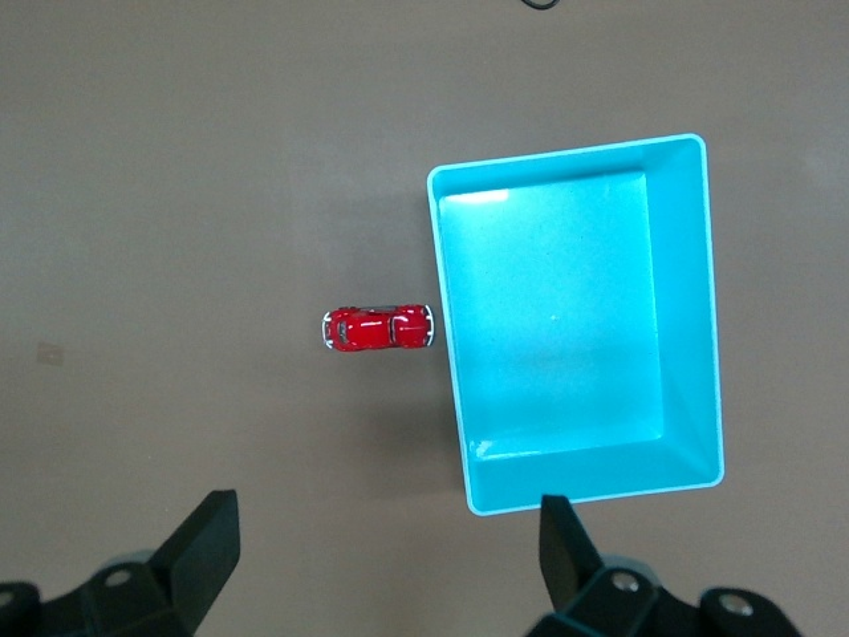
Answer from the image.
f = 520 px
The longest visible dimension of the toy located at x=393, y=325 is 0.115 m.
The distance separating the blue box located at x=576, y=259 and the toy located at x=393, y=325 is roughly 0.209 m.
